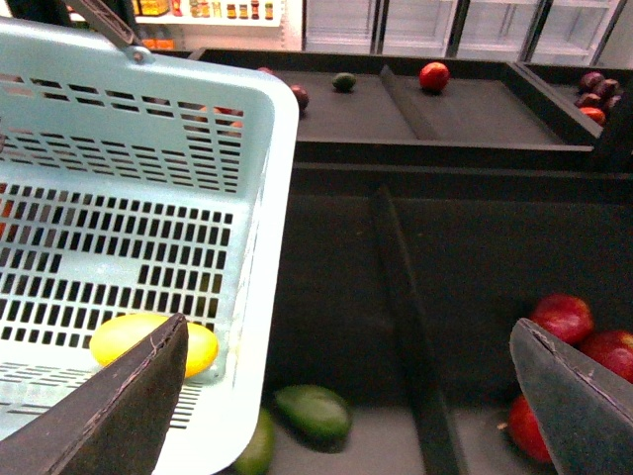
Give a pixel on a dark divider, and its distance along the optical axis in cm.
406,298, 59.7 centimetres
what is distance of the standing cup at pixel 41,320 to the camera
There isn't a standing cup in this view.
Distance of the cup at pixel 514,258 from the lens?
I can't find the cup in this picture.
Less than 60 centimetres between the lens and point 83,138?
Yes
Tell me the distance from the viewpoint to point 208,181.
The photo places point 208,181 at a depth of 44.4 centimetres.
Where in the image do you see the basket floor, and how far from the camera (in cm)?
87,384, 7.3 centimetres
